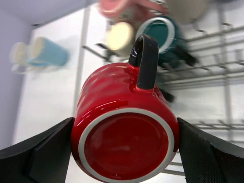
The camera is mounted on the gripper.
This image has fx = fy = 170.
As far as I can tell, the red mug at (114,94) is 10.9 centimetres from the camera.
The dark teal cup at (164,31) appears at a camera distance of 30.6 centimetres.
The distance from the camera to pixel (0,29) is 77.6 centimetres.
From the lens, pixel (74,136) is about 11.0 centimetres away.
The distance from the camera to the pale blue cup at (48,53) is 58.6 centimetres.
The range from the camera to pixel (195,94) is 37.2 centimetres.
In camera coordinates, pixel (121,38) has a depth of 35.5 centimetres.
The range from the camera to pixel (56,123) is 61.5 centimetres.
